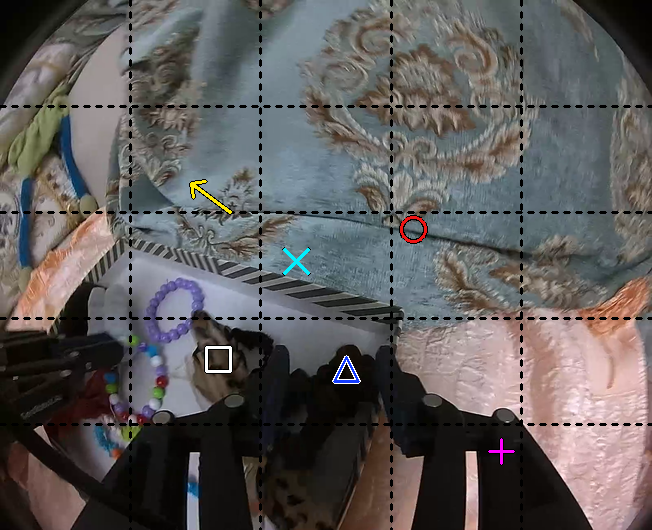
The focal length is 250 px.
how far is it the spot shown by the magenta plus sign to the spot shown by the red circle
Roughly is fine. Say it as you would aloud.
Nineteen centimetres
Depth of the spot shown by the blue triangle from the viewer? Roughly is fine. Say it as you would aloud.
Fourteen centimetres
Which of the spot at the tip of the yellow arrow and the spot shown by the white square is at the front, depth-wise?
The spot shown by the white square
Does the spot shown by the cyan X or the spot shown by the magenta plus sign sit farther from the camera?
The spot shown by the cyan X
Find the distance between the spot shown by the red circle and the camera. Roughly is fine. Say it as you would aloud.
Twenty-one centimetres
